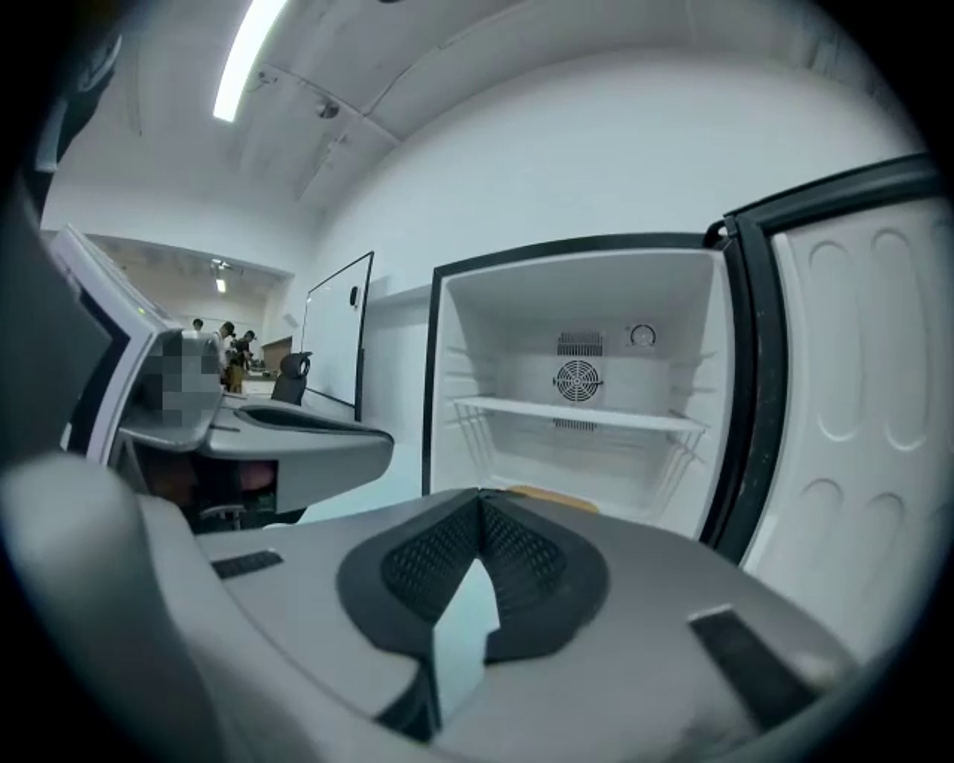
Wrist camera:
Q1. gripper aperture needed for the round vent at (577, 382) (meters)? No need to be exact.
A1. 0.08 m

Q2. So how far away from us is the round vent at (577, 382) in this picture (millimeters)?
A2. 421 mm

